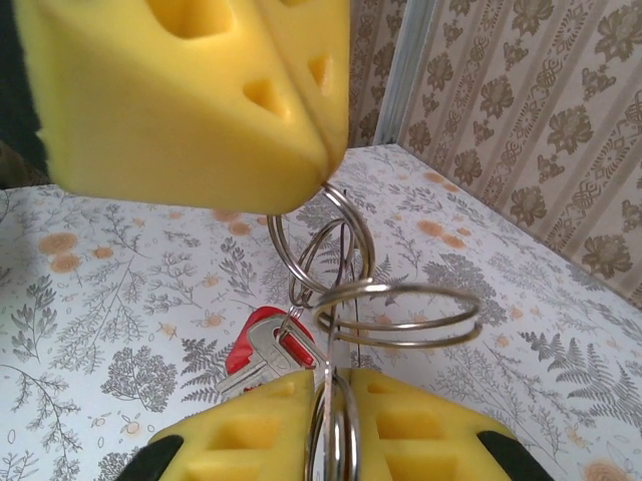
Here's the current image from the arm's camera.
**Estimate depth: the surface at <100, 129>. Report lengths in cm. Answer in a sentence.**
The z-distance from the camera to the surface at <100, 129> is 4.6 cm.

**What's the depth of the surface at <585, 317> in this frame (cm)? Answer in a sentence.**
The range from the camera to the surface at <585, 317> is 49.2 cm.

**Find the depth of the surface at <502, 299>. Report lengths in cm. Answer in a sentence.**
As far as I can tell, the surface at <502, 299> is 49.6 cm from the camera.

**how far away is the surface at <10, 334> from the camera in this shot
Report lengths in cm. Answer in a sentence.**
The camera is separated from the surface at <10, 334> by 35.2 cm.

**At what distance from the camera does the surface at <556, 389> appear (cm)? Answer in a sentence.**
The surface at <556, 389> is at a depth of 39.6 cm.

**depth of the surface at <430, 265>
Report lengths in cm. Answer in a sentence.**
Relative to the camera, the surface at <430, 265> sits at a depth of 52.9 cm.

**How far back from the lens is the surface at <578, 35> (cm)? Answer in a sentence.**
The estimated depth of the surface at <578, 35> from the camera is 55.4 cm.

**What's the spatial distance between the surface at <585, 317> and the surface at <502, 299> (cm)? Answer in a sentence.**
As the crow flies, the surface at <585, 317> to the surface at <502, 299> is 10.8 cm.

